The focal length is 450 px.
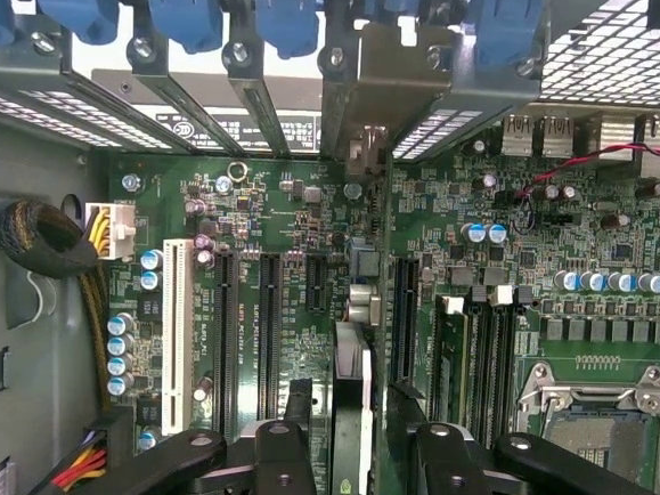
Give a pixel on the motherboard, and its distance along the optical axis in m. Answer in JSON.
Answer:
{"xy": [309, 307], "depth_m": 0.205}

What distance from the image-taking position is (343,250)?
0.21 metres

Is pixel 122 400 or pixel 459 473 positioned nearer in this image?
pixel 459 473

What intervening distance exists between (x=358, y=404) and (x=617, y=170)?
154 millimetres

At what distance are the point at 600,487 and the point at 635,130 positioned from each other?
0.15m

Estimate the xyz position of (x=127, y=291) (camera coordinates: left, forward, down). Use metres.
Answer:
(0.092, 0.204, 0.020)

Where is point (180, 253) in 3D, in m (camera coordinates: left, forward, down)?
(0.064, 0.193, 0.003)

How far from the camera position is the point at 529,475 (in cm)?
9.0

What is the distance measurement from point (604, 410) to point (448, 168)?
138 mm

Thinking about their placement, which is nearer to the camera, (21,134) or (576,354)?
(21,134)

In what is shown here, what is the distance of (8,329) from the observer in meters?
0.15

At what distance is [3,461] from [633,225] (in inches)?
10.79

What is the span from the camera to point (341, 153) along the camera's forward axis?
0.606 ft

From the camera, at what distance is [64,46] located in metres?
0.09

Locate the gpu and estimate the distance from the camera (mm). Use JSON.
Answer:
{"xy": [352, 420], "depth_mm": 133}

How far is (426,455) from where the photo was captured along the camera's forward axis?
9.4 centimetres

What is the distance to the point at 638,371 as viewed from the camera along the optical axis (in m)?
0.21

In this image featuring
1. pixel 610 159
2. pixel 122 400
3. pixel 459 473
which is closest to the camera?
pixel 459 473

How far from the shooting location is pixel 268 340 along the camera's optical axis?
207mm
